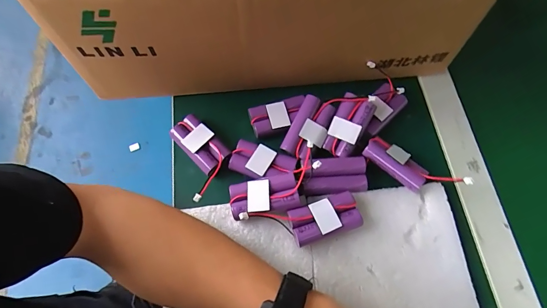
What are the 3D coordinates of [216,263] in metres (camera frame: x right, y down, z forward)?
(-0.045, 0.085, 0.258)

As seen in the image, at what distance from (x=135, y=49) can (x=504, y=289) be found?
41.5cm

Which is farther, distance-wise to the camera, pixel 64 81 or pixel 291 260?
pixel 64 81

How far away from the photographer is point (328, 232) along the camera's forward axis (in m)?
0.303

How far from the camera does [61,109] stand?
1.184 metres

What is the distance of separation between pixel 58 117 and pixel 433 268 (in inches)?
50.15

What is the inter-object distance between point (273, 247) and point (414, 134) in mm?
223

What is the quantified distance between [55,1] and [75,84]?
1.091 metres

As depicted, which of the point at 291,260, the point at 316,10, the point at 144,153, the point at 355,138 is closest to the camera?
the point at 316,10

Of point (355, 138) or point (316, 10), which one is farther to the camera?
point (355, 138)

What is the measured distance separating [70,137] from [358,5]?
1176 mm

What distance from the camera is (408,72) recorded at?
0.395 m

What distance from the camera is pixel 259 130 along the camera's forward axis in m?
0.364

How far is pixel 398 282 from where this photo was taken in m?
0.308

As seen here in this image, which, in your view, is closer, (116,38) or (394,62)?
(116,38)

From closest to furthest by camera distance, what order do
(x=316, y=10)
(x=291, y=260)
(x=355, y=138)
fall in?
(x=316, y=10) → (x=291, y=260) → (x=355, y=138)

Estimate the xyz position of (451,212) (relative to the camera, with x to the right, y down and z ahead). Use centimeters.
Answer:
(17.6, 5.8, 32.9)

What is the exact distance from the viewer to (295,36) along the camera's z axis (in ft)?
1.031

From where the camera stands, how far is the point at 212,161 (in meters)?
0.348

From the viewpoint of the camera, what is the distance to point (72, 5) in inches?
9.76

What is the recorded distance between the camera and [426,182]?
340mm

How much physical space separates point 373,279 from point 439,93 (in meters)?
0.243

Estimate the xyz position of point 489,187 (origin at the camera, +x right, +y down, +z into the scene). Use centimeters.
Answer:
(23.3, 3.6, 35.8)
